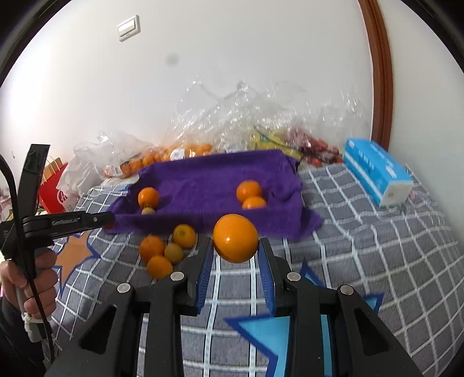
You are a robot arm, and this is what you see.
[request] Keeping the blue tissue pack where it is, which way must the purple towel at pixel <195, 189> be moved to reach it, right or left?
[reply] right
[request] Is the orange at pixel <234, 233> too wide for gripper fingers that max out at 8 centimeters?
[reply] nope
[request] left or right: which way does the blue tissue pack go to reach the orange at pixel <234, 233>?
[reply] left
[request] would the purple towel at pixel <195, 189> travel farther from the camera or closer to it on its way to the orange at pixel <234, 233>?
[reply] closer
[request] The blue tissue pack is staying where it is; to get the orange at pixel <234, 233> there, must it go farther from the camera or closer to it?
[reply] farther
